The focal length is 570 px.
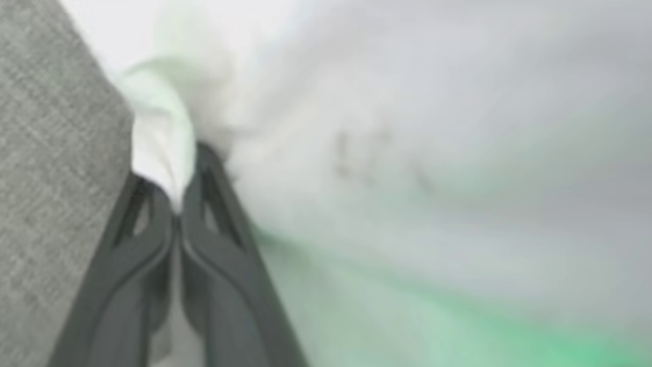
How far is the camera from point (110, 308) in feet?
0.219

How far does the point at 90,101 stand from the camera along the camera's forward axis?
0.085 metres

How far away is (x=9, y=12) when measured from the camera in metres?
0.081

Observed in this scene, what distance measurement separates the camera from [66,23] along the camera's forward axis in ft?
0.272

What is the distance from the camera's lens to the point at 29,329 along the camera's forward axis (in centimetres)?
9.0

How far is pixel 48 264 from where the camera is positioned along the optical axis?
0.290 feet

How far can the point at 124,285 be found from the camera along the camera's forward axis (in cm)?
7.0
